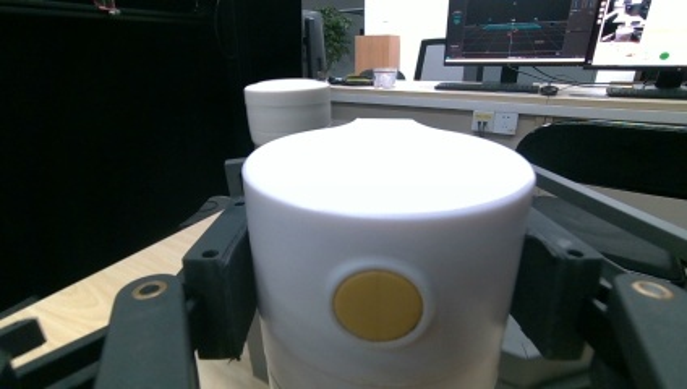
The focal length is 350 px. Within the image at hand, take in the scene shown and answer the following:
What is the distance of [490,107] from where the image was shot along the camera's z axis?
1.449 meters

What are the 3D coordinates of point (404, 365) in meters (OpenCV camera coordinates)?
(0.011, 0.032, 0.065)

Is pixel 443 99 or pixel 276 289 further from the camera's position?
pixel 443 99

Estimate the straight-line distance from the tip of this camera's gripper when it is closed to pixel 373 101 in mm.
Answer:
1669

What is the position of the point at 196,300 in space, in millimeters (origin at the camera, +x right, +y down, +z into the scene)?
(-30, 22, 72)

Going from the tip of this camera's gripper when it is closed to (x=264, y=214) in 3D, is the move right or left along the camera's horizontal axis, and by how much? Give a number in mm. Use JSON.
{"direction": "left", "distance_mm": 23}

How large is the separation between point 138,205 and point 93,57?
1.823ft

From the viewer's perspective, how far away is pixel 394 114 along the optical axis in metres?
1.695

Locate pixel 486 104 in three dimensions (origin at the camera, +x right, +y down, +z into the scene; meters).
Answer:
(0.594, -0.371, 1.451)

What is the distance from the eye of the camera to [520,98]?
1.421 m

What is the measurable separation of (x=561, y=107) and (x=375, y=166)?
151.9cm

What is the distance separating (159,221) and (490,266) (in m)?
1.656

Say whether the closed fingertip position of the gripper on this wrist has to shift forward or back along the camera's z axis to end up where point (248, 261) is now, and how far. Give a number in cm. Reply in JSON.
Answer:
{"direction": "back", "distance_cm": 2.9}

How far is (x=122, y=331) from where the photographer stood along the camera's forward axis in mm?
56

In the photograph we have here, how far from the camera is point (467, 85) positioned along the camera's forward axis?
1658 millimetres

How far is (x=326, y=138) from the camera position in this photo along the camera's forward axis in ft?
0.290

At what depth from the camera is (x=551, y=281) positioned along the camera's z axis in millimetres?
71

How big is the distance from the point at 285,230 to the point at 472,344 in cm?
4.3

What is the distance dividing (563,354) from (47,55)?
147.9 centimetres

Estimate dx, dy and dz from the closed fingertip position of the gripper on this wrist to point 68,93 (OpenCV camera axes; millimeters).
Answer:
(-912, -340, 1041)

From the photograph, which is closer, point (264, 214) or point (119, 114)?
point (264, 214)

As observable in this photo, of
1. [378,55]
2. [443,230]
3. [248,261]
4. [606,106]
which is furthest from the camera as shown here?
[378,55]

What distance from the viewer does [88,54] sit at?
1.188 meters

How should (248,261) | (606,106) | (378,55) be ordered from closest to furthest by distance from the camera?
(248,261) < (606,106) < (378,55)

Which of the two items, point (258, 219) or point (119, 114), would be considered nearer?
point (258, 219)

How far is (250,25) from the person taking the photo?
153.3 cm
